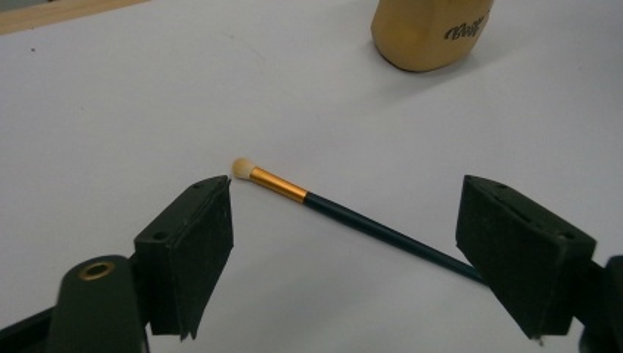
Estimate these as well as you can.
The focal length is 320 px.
- In terms of distance from the camera, does point (413,88) exceed the brush at (346,215)?
- Yep.
- How far back from the lens is point (65,253)? No need to be exact. Spell it out.
- Sixteen centimetres.
- How far off is point (90,253) from whoever took this picture? No need to be exact. Spell it out.
- Sixteen centimetres.
- What is the distance between the camera and point (381,128)? No need to be exact. Spell it out.
- Twenty-one centimetres.
- Along the viewing direction, how far away is point (459,111)? No need to be exact. Spell it out.
- Twenty-two centimetres.
- For this image, determine the depth of point (156,96). No need to be exact. Spell it out.
- Twenty-three centimetres.
- need distance the brush at (346,215) to point (413,88)
No need to be exact. Spell it out.
- Twelve centimetres.
- the depth at point (87,236)? No need to be exact. Spell it out.
- Seventeen centimetres.
